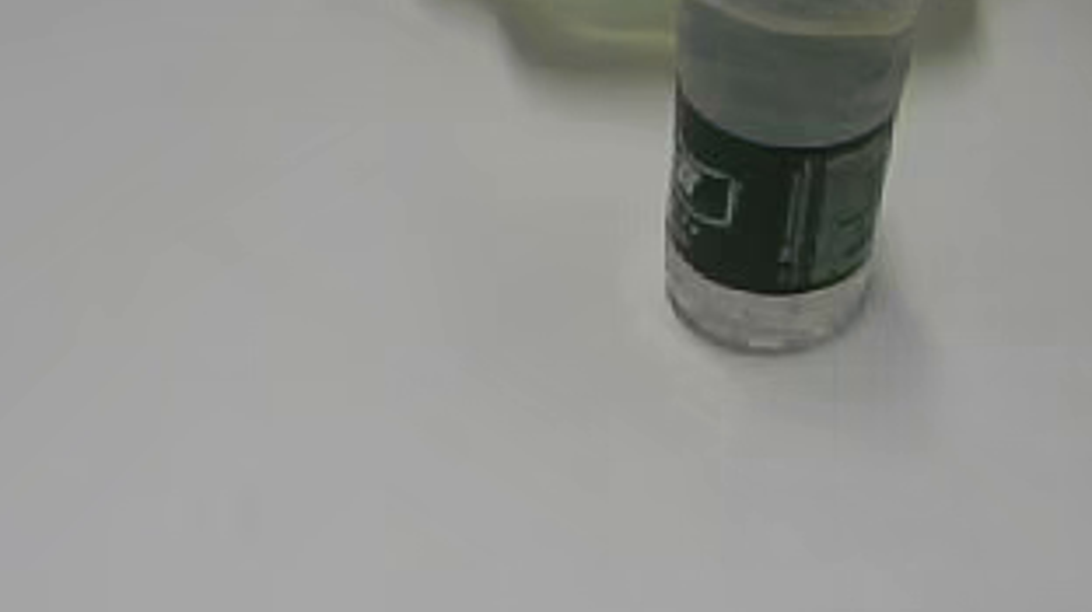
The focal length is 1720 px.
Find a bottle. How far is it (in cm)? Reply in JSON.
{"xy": [799, 5], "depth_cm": 40.5}
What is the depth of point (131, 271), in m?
0.51
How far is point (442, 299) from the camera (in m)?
0.50
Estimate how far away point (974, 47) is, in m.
0.59
